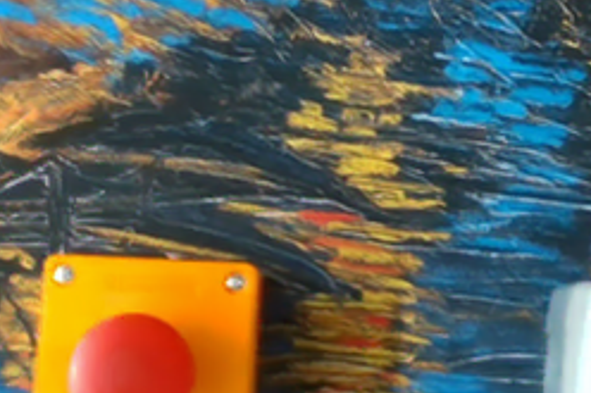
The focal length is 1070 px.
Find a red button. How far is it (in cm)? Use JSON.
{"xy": [132, 360], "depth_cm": 34.1}
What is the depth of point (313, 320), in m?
0.429
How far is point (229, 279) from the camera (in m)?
0.370
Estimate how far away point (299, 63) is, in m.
0.439
